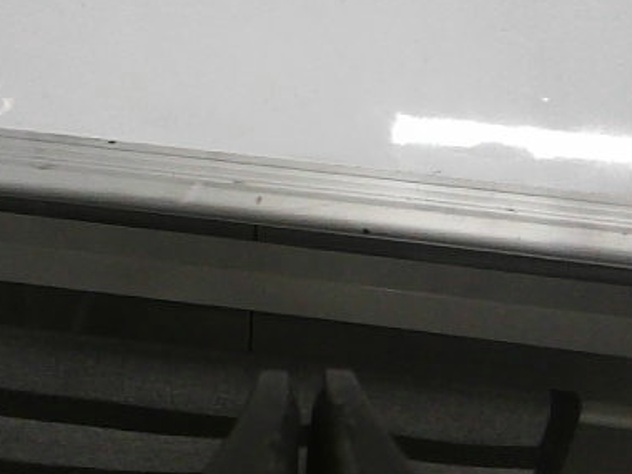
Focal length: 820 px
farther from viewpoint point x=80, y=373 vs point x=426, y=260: point x=80, y=373
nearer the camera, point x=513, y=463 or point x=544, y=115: point x=544, y=115
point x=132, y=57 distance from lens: 10 in
